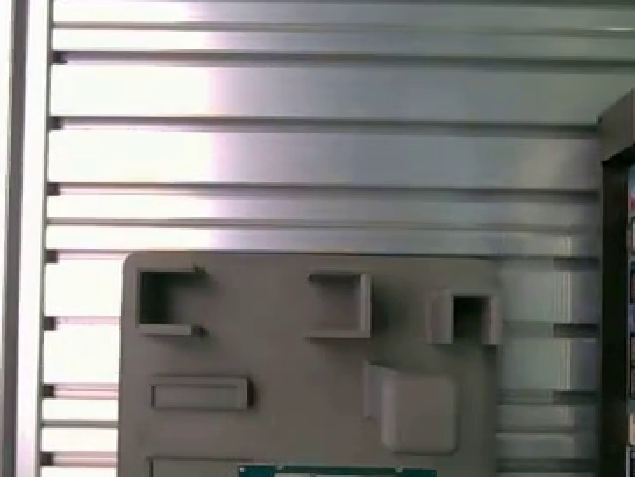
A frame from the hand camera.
Can you tell if the surface at (121, 370) is more than 30 centimetres away from the camera? Answer yes or no.
Yes
Given 24 centimetres, is the grey moulded holder plate at pixel (306, 390) nearer the camera than that? Answer yes or no.
No
What's the straight distance from the surface at (121, 28) over to the grey moulded holder plate at pixel (306, 390)?
24.3 centimetres
dist the surface at (323, 156) to the surface at (439, 202)?
7.4 centimetres
distance camera the surface at (121, 28)
42.8 centimetres
How far is the surface at (511, 267) from me, looking through this camera?
41.7 centimetres
The surface at (434, 11) to the surface at (121, 370), how far?
28.3 centimetres
Less than 90 centimetres from the camera: is that where the surface at (476, 409) is? Answer yes or no.
Yes
